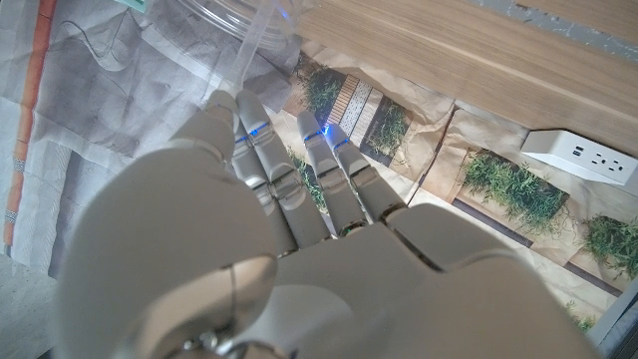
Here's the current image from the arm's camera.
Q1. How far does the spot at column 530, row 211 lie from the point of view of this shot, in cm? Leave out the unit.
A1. 47.9

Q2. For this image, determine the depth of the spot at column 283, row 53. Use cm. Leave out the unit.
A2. 50.0

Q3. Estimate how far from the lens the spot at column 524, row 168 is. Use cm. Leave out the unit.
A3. 46.3

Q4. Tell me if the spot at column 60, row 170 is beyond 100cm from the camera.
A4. no

